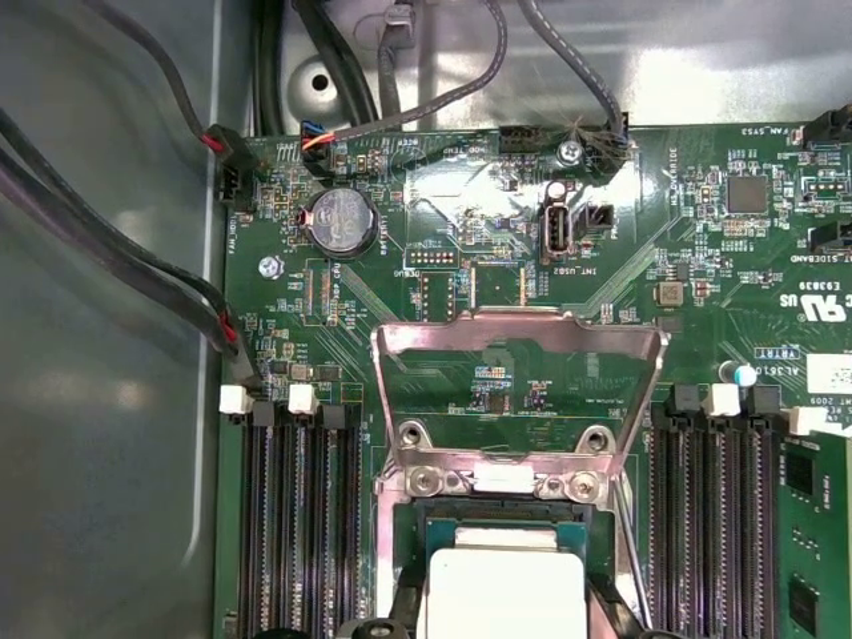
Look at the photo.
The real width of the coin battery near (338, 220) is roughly 2.3 cm.
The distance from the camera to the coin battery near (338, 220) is 16.2 cm.
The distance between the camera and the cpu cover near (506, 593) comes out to 12.7 cm.
